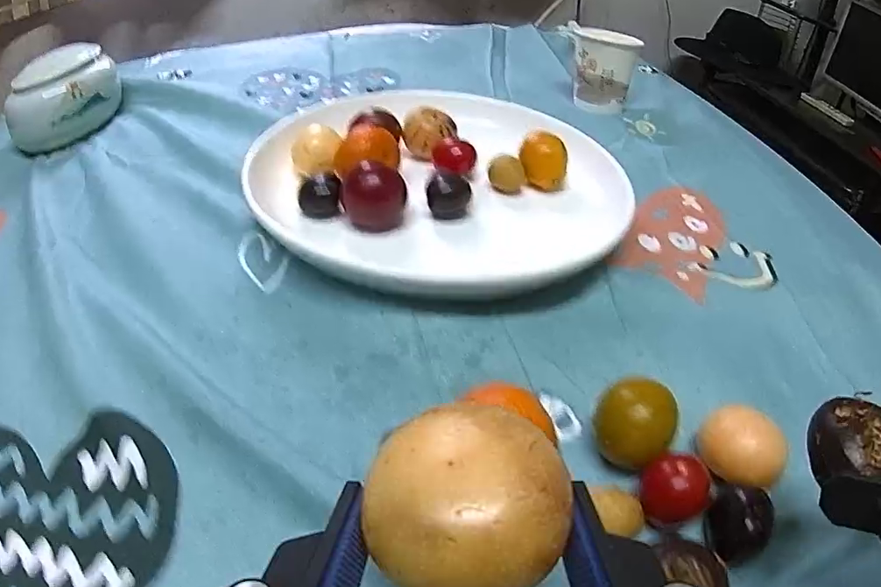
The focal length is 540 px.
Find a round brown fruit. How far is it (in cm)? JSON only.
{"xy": [469, 498], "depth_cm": 9.8}
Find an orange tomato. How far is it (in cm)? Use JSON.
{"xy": [367, 142], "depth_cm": 32.1}
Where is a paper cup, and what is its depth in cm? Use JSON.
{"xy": [605, 55], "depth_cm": 45.6}
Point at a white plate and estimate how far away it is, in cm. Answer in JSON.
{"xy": [513, 244], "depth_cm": 32.4}
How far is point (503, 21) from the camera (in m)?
1.090
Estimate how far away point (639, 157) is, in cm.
43.7
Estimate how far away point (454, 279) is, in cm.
25.4
